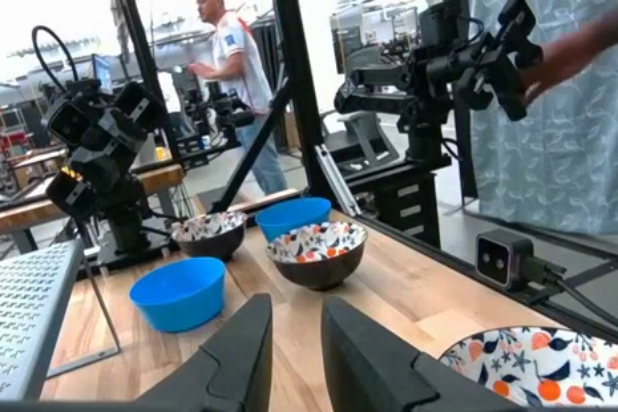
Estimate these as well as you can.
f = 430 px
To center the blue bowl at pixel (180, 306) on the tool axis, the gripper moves 11.1 cm to the left and 19.0 cm down.
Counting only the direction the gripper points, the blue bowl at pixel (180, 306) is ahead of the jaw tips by 35.7 cm.
